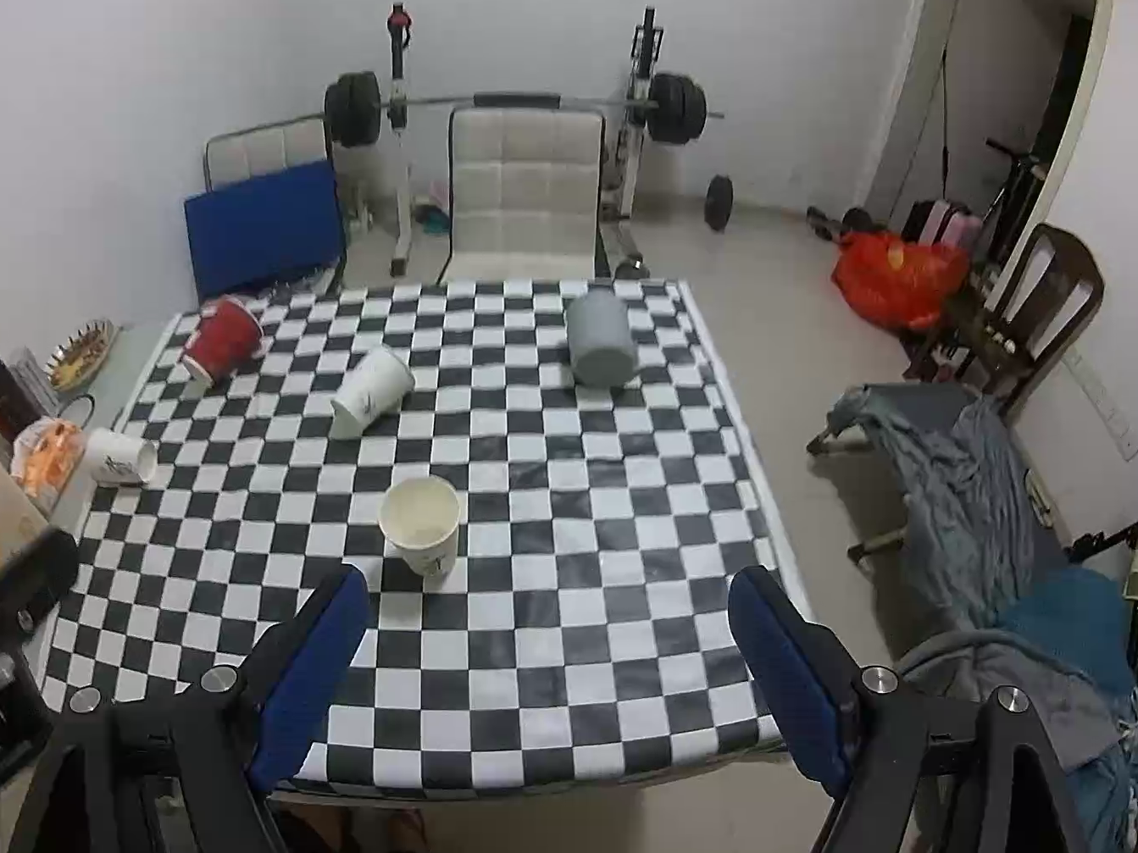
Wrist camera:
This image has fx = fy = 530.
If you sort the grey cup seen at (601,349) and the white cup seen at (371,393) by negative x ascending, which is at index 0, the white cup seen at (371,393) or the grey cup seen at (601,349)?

The grey cup.

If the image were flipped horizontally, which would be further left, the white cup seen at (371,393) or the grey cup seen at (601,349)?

The grey cup.

